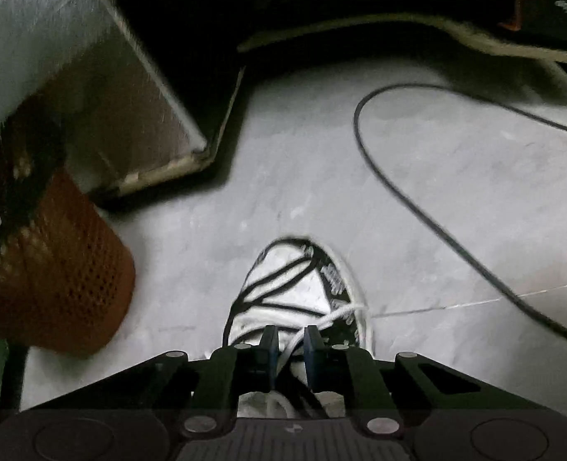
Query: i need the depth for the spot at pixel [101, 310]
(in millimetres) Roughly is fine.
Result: About 316mm.
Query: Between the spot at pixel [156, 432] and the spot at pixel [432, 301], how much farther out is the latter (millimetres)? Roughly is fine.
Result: About 199mm.
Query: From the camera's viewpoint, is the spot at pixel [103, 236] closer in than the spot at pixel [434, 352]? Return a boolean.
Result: False
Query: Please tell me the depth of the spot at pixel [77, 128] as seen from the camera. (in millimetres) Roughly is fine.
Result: About 323mm.
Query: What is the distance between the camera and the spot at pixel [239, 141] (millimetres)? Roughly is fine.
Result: About 480mm.
